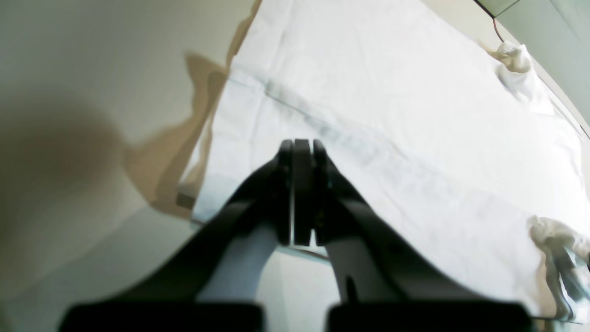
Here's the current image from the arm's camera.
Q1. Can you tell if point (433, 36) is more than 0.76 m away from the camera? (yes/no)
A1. no

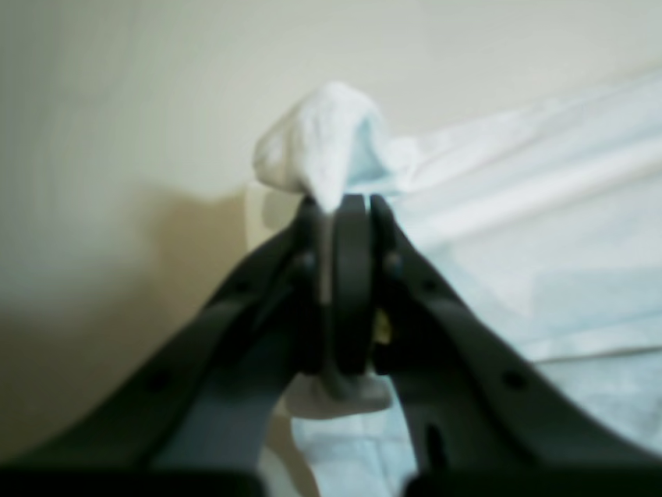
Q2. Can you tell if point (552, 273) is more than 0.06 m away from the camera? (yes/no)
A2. yes

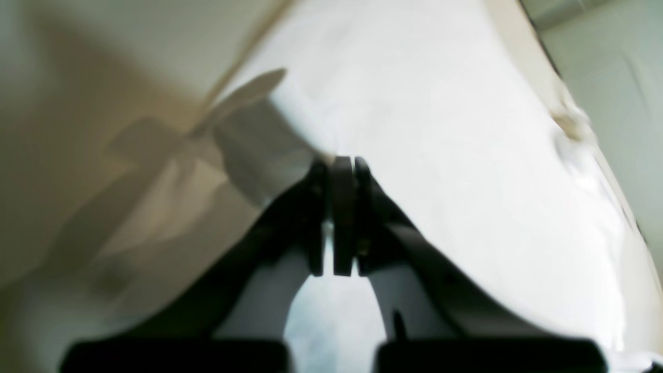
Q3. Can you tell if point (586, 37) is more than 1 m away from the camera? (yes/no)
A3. no

